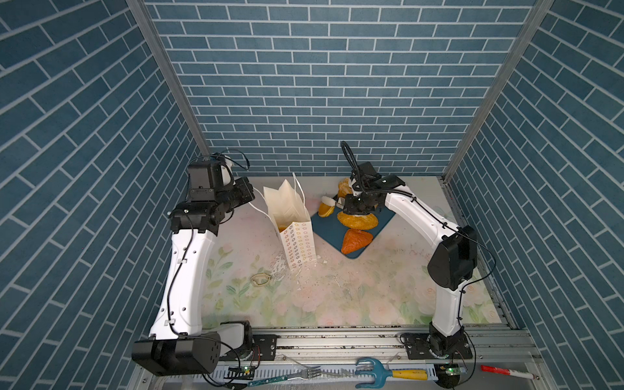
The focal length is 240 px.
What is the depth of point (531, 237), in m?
0.770
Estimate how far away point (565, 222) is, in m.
0.657
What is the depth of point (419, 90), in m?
0.935
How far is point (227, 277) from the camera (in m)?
0.907
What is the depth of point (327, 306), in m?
0.833
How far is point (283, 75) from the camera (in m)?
0.892
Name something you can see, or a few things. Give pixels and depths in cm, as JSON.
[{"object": "orange triangular bread", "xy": [353, 240], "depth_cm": 95.5}, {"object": "aluminium rail frame", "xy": [520, 354], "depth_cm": 74.6}]
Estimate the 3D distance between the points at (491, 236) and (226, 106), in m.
1.198
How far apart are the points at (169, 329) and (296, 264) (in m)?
0.549
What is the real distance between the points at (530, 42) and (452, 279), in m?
0.836
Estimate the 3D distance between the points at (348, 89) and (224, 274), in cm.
86.0
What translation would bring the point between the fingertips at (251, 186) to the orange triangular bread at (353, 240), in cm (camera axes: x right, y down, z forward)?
34.0, 20.3, 22.9
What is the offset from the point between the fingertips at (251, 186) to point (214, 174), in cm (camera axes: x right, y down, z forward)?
-1.6, -1.7, -20.4
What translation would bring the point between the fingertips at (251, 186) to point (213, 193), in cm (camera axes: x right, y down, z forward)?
-1.3, 2.6, -22.0
